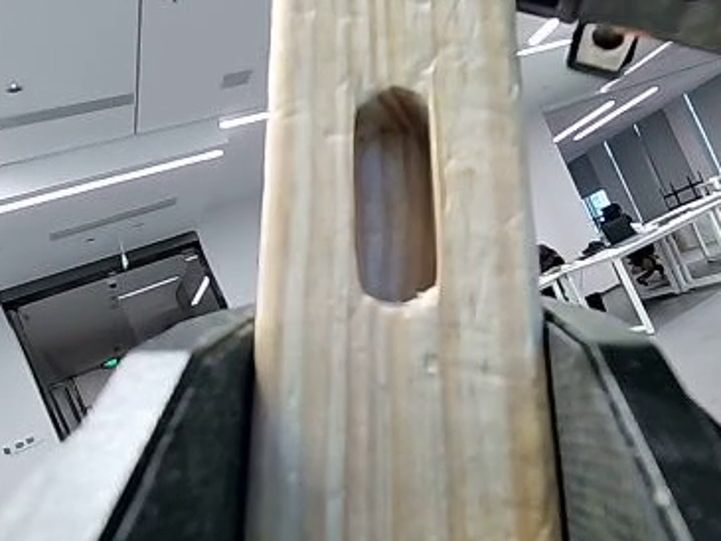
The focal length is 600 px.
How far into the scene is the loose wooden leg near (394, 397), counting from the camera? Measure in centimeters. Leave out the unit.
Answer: 7.7
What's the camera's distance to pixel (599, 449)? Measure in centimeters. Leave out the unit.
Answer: 6.3
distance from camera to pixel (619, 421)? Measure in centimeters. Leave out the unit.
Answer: 5.9
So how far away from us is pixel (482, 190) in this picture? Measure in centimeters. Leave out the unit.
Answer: 8.6
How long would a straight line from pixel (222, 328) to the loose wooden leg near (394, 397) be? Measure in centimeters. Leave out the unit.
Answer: 2.4
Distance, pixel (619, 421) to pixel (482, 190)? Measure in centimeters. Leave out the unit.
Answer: 4.0
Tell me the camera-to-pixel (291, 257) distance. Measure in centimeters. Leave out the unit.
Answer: 8.4
